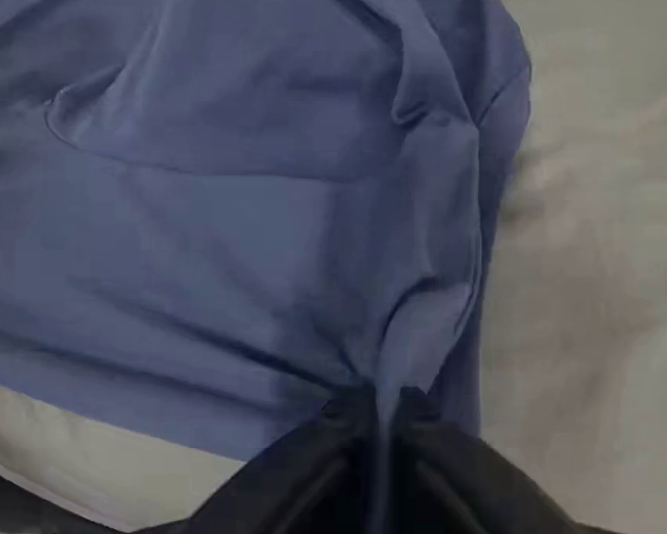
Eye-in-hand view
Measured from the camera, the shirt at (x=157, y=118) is 0.190 m away.
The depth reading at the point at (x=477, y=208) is 0.157 m.
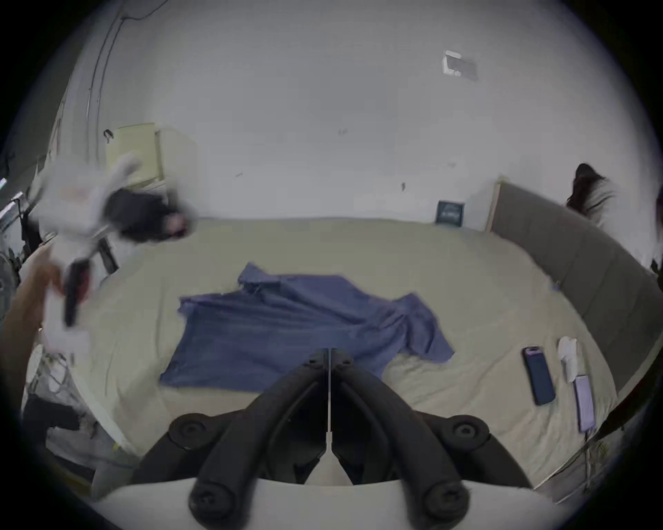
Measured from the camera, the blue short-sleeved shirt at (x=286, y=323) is 0.388 m away.
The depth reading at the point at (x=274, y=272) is 0.578 m.
